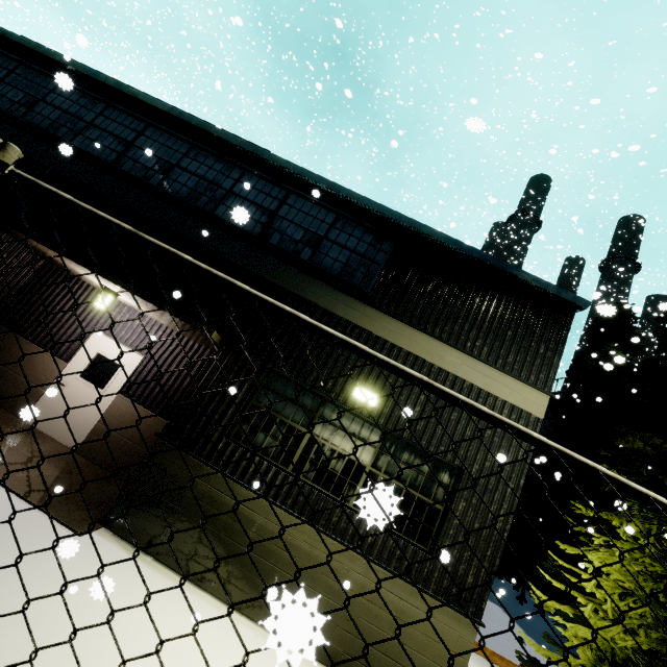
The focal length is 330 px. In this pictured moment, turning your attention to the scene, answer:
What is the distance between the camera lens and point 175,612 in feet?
14.3

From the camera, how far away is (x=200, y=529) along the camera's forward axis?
17.6ft

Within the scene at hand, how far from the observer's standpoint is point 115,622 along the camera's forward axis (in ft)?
12.2

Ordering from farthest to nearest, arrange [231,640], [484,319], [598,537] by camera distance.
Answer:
[598,537], [484,319], [231,640]

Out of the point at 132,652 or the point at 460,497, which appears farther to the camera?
the point at 460,497

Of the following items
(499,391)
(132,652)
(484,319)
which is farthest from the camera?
(484,319)

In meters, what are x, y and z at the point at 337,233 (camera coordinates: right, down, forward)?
(0.08, -2.20, 7.38)

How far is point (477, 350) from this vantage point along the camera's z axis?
655 cm

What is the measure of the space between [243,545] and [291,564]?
82cm

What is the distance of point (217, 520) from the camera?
17.8ft

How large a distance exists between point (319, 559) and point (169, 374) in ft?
17.5

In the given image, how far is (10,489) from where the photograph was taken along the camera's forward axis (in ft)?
16.3

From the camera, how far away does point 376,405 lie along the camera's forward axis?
20.1 feet

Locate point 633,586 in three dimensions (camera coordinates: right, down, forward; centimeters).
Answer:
(602, 508, 670)

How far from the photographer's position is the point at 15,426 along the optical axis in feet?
23.2

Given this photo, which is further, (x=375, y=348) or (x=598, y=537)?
(x=598, y=537)

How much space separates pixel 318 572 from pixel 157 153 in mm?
9211

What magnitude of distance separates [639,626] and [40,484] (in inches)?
432

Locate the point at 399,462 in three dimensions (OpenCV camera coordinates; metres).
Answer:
(1.19, 2.31, 5.98)

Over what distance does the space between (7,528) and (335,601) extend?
15.0 feet

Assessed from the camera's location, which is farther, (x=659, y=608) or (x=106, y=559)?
(x=659, y=608)

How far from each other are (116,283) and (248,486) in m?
4.30

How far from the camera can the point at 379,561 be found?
536 cm
